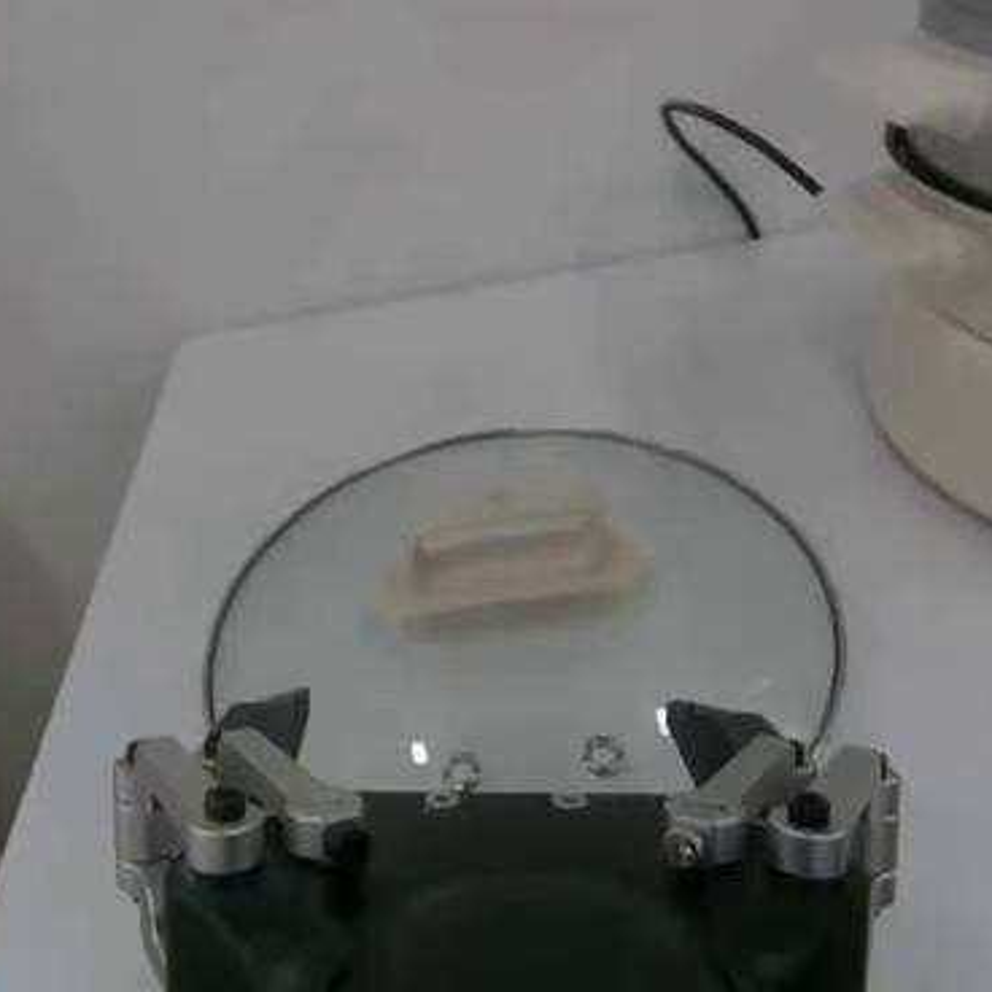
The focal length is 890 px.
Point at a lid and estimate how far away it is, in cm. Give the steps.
Pixel: (532, 583)
Endpoints: (222, 611), (837, 611)
Span in the image = 837 - 222 = 615 px
Real span ~ 28.5 cm
Depth = focal length * real span / span in the image = 890 * 28.5 / 615 = 41.2 cm
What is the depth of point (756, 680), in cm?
36.2
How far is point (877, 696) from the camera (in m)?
0.353
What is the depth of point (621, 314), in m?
0.622
